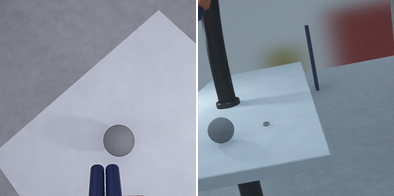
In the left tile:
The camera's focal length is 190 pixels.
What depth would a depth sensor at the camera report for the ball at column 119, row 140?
1.2 feet
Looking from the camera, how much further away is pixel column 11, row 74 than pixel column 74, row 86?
2.7 feet
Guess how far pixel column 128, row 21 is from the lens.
4.2 feet
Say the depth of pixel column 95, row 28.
4.2 feet
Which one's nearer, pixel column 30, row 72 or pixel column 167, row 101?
pixel column 167, row 101
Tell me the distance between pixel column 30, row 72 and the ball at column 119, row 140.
3.5 feet
